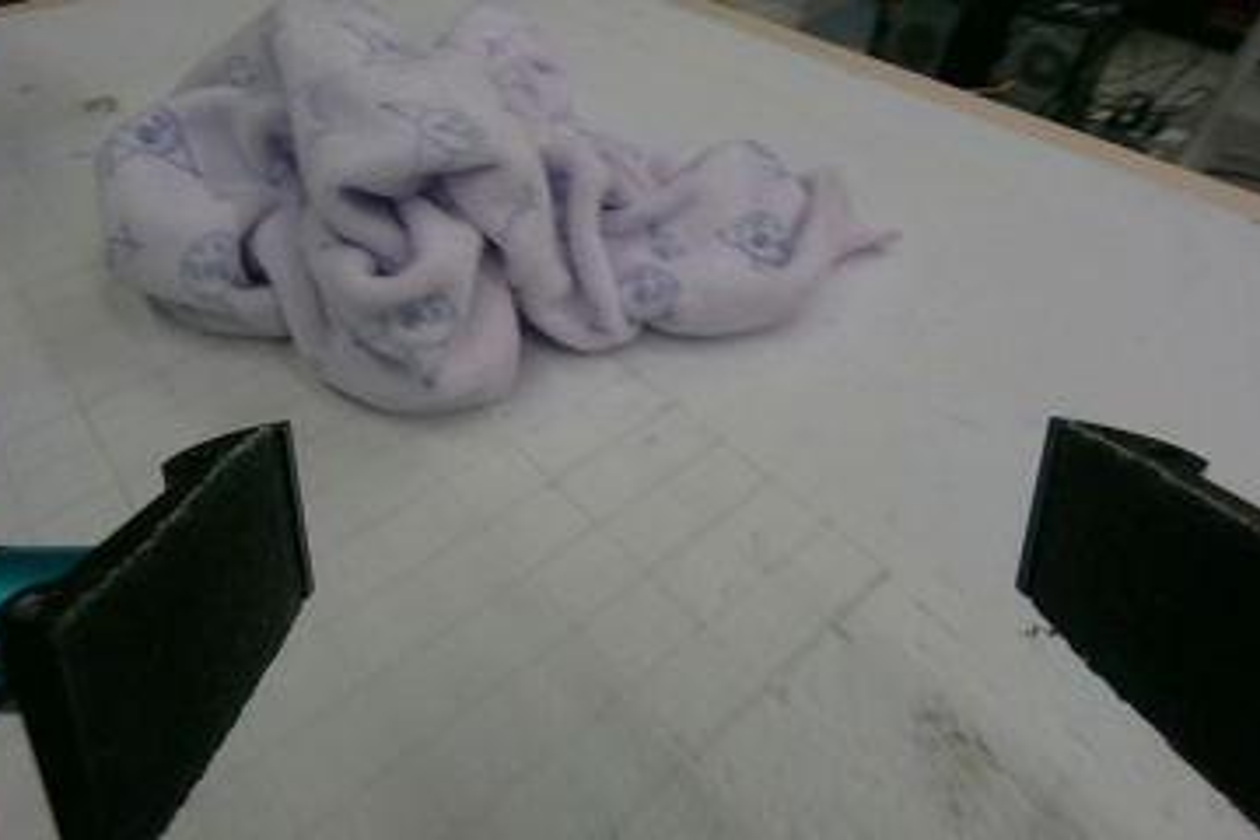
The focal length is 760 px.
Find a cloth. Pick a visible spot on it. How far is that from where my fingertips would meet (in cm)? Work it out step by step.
Where the fingertips would meet: pixel (640, 463), depth ≈ 11.2 cm
Cloth: pixel (372, 201), depth ≈ 21.3 cm
Ahead = object depth − fingertip depth = 21.3 − 11.2 = 10.1 cm
Right of the fingertips ≈ -6.7 cm
Down from the fingertips ≈ -6.8 cm
Straight-line distance = √(ahead² + right² + down²) = √(10.1² + (-6.7)² + (-6.8)²) = 13.9 cm
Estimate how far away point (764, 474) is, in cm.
21.7
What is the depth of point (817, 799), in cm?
15.5
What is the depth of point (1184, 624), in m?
0.070
